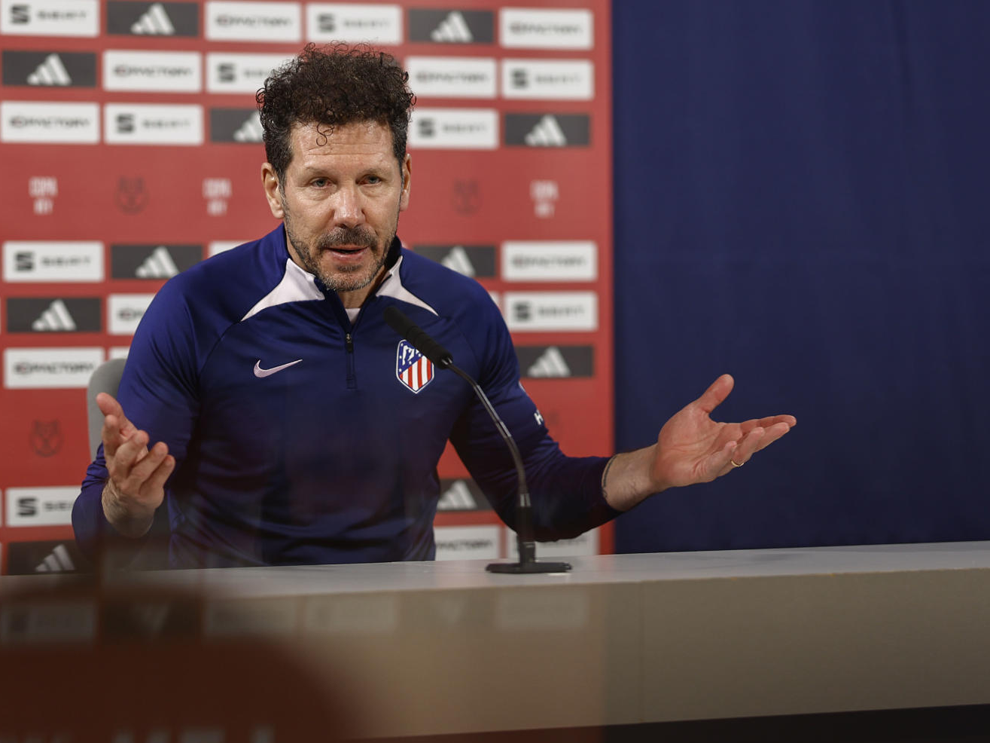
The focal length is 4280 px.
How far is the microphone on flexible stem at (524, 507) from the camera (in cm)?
510.0
